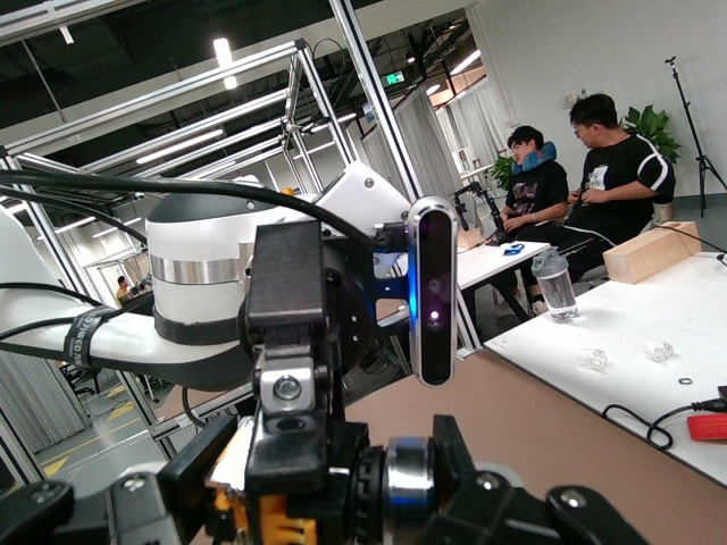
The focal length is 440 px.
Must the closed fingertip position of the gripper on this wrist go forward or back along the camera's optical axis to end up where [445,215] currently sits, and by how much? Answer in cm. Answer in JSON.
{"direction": "forward", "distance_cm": 6.5}

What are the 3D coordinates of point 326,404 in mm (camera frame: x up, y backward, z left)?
(-42, -140, 13)

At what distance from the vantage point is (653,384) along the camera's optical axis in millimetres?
823

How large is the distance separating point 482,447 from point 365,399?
1.491 feet

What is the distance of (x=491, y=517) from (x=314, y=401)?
0.060 meters

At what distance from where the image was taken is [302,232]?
190 mm

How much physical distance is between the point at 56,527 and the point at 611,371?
101.1 cm

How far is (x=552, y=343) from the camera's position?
112.0 centimetres

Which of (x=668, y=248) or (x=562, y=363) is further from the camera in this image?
(x=668, y=248)

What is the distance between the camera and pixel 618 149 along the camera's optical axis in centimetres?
229.2

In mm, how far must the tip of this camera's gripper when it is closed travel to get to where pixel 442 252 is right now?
113

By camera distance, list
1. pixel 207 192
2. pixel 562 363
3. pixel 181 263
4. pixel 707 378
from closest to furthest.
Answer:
1. pixel 207 192
2. pixel 181 263
3. pixel 707 378
4. pixel 562 363

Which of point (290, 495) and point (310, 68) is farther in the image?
point (310, 68)

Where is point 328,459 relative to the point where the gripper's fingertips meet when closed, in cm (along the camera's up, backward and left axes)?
(0.8, 4.0, 0.0)

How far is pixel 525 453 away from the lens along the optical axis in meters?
0.788

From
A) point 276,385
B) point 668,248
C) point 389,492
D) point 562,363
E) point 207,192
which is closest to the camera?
point 389,492

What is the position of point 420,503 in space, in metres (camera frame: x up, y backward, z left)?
(-0.060, -0.114, -0.014)

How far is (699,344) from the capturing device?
2.897 ft

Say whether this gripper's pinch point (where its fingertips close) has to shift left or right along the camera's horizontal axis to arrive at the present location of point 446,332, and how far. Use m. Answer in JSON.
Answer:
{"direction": "right", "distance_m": 0.056}

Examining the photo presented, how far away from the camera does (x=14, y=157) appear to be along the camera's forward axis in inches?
63.44

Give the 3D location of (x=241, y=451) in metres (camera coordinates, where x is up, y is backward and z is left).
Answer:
(-0.054, -0.134, 0.038)

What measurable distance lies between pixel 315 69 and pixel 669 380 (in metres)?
1.613

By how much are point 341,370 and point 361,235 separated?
0.248 feet

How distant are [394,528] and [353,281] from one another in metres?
0.154

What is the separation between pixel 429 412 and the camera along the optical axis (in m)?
1.039

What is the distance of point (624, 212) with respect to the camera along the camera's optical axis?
2367 millimetres

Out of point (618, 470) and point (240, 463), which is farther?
point (618, 470)
